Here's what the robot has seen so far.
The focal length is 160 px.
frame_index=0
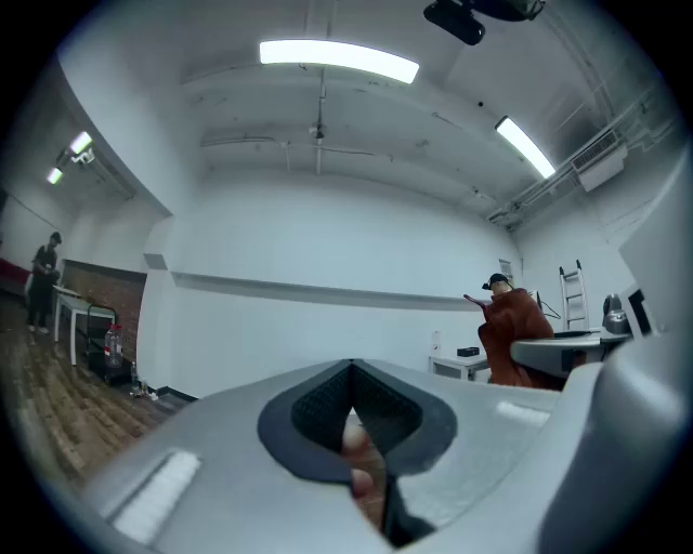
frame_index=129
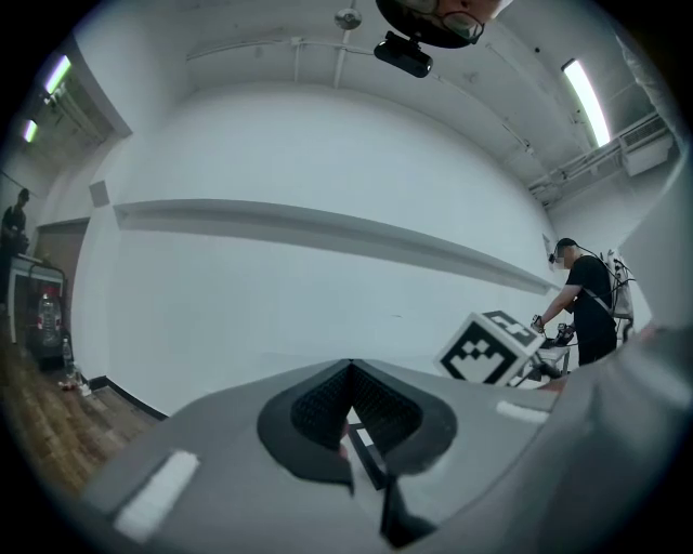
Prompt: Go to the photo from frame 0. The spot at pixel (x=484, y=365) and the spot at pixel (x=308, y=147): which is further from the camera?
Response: the spot at pixel (x=308, y=147)

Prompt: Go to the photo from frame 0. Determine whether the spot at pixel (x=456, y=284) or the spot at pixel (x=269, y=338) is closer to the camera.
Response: the spot at pixel (x=269, y=338)

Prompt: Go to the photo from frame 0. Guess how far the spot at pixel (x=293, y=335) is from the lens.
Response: 150 cm

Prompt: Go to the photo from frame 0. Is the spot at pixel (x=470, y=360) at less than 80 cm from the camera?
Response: no

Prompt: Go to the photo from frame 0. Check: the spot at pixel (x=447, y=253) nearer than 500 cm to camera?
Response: yes

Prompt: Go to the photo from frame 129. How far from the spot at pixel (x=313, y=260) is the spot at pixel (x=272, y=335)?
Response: 45 cm

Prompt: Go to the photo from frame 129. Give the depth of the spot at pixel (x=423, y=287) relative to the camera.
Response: 100 cm

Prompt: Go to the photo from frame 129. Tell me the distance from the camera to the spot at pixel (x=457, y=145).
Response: 121 cm

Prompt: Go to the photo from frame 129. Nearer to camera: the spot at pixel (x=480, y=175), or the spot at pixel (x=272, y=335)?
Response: the spot at pixel (x=272, y=335)

